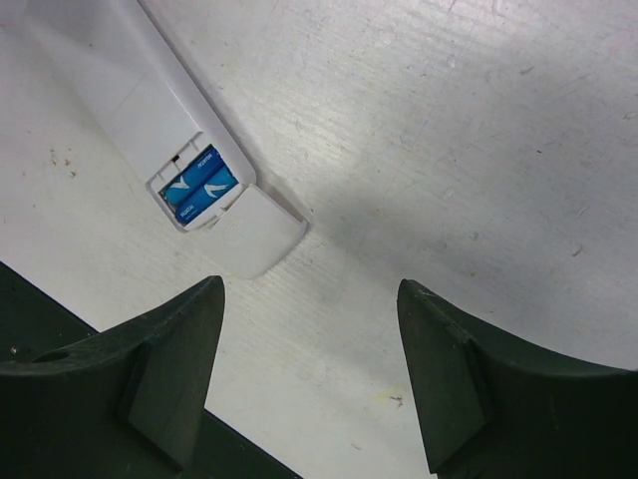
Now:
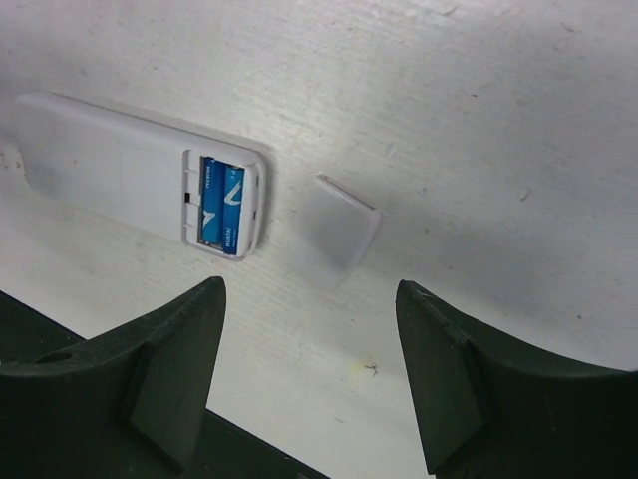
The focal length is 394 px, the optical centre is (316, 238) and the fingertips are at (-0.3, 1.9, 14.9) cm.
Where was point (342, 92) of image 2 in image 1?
[407, 132]
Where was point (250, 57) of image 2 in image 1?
[319, 89]
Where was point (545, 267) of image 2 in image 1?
[587, 323]
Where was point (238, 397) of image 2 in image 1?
[255, 412]
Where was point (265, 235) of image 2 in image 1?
[307, 259]
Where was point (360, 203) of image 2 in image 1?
[410, 240]
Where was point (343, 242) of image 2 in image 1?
[386, 275]
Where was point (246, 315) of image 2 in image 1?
[276, 334]
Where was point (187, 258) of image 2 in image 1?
[224, 271]
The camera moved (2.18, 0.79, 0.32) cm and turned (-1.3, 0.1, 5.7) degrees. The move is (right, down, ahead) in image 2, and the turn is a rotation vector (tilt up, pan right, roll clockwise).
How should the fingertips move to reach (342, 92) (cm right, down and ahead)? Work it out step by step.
In image 1: (407, 132)
Lens distortion: small
Without the rotation = (407, 132) rotated by (1.3, -0.1, -5.7) degrees = (395, 114)
Parallax in x = 395 - 342 = 53 px
Pixels from centre = 395 - 316 = 79 px
Depth = (focal length * move right - pixels from centre * move ahead) / parallax = (394 * 2.18 - 79 * 0.32) / 53 = (858.92 - 25.28) / 53 = 833.64 / 53 = 15.7 cm
Right of the camera = (x - centre x) * depth / focal length = (342 - 316) * 15.7 / 394 = 1.0 cm
Down from the camera = (y - centre y) * depth / focal length = (92 - 238) * 15.7 / 394 = -5.8 cm
Offset = (right, down, depth) - fingertips = (1.0, -5.8, 15.7) - (-0.3, 1.9, 14.9) = (1.3, -7.7, 0.8) cm
Between the fingers? no
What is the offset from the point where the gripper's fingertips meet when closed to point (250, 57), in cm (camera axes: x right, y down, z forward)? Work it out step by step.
In image 1: (319, 89)
Lens distortion: small
Without the rotation = (319, 89) rotated by (1.3, -0.1, -5.7) degrees = (303, 79)
Parallax in x = 303 - 250 = 53 px
Pixels from centre = 303 - 316 = -13 px
Depth = (focal length * move right - pixels from centre * move ahead) / parallax = (394 * 2.18 - (-13) * 0.32) / 53 = (858.92 - (-4.16)) / 53 = 863.08 / 53 = 16.3 cm
Right of the camera = (x - centre x) * depth / focal length = (250 - 316) * 16.3 / 394 = -2.7 cm
Down from the camera = (y - centre y) * depth / focal length = (57 - 238) * 16.3 / 394 = -7.5 cm
Offset = (right, down, depth) - fingertips = (-2.7, -7.5, 16.3) - (-0.3, 1.9, 14.9) = (-2.4, -9.4, 1.4) cm
Between the fingers? no
